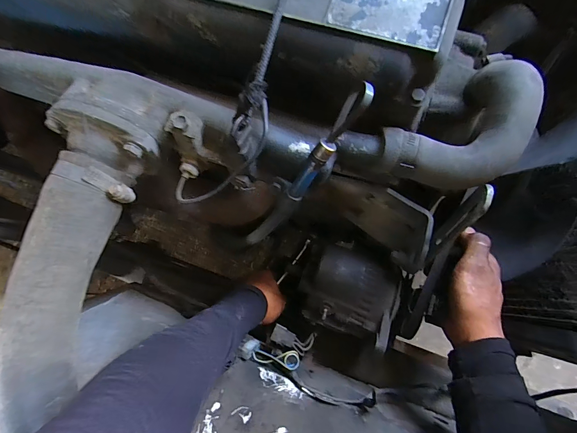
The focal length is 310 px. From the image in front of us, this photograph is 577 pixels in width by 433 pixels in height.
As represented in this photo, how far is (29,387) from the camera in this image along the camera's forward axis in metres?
0.230

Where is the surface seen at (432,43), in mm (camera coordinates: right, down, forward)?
(101, -121, 215)

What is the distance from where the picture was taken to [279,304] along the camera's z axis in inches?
16.83

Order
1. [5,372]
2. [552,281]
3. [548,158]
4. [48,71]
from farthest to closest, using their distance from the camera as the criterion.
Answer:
[552,281] → [548,158] → [48,71] → [5,372]

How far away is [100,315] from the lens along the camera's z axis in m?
0.365

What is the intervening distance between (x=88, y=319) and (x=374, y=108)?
38.4 centimetres

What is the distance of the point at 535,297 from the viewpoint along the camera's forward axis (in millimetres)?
393

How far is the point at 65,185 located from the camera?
0.787 ft

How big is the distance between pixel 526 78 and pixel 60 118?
0.380 m

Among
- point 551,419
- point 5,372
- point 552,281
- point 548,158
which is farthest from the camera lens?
point 551,419

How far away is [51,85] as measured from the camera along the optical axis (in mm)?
291

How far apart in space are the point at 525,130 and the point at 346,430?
33.7 cm

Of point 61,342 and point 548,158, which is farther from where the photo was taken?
point 548,158

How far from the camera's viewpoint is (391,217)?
0.404 metres

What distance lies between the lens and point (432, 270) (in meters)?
0.381

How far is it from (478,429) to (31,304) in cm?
38.9

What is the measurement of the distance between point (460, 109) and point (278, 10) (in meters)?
0.212

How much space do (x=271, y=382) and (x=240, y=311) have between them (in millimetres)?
92

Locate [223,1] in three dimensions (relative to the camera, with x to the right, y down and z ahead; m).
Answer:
(-0.051, -0.169, 0.240)

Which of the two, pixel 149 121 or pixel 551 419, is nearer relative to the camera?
pixel 149 121

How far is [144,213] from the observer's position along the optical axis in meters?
0.604

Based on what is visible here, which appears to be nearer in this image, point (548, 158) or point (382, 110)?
point (382, 110)

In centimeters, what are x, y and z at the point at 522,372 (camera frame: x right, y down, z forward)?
(82.6, 54.8, 107.9)
